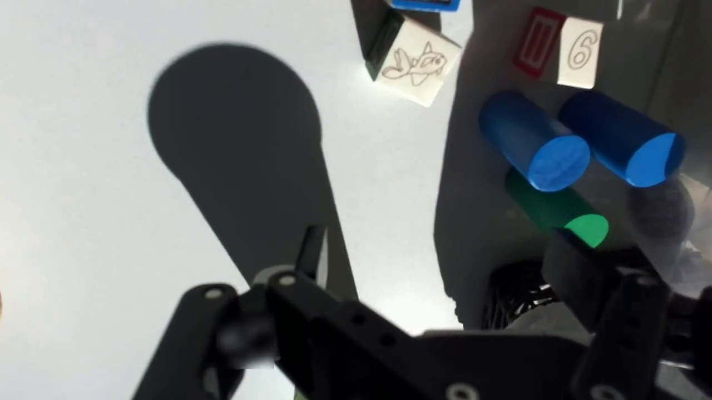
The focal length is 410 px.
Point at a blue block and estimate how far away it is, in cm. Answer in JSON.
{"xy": [531, 139], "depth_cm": 18.7}
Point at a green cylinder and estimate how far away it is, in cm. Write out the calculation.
Location: (550, 205)
Edge pixels: (509, 194), (608, 226)
Apparent span = √((608 − 509)² + (226 − 194)²) = 104 px
Real span ≈ 5.7 cm
Distance = focal length × real span ÷ apparent span = 410 × 5.7 ÷ 104 = 22.5 cm
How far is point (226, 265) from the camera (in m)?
0.27
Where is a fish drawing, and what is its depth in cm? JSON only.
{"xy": [420, 64], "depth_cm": 18.1}
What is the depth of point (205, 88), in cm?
20.3
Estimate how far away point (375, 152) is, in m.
0.24
